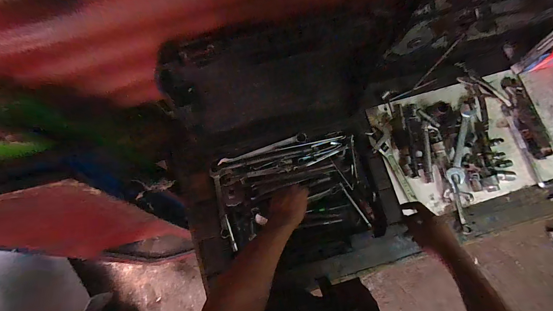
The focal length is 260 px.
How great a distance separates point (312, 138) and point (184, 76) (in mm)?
366

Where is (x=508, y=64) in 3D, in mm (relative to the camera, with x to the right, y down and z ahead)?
(736, -289, 821)

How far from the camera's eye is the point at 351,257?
2.341 feet

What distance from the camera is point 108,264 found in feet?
4.125

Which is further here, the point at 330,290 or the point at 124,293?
the point at 124,293

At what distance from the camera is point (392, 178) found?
29.52 inches

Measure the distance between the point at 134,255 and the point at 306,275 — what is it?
3.420 feet

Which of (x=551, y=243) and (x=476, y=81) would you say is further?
(x=551, y=243)

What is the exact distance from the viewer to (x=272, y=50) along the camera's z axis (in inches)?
26.65

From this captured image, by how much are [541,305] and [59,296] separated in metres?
2.233

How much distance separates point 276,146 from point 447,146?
0.495m

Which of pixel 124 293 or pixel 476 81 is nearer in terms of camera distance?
pixel 476 81

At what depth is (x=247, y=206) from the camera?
70.0 cm

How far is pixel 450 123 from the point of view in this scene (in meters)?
0.769

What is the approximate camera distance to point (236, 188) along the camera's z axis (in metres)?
0.702

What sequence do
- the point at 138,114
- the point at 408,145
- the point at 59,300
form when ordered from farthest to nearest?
1. the point at 59,300
2. the point at 408,145
3. the point at 138,114

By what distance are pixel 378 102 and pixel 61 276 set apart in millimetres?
1343

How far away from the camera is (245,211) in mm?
697

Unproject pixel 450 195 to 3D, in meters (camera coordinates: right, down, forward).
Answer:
(0.493, 0.115, 0.736)

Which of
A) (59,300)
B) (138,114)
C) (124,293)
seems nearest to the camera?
(138,114)

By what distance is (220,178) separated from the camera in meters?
0.697

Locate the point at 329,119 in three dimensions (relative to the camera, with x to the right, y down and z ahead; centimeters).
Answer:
(15.0, -10.3, 73.6)

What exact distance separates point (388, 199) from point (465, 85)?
17.26 inches
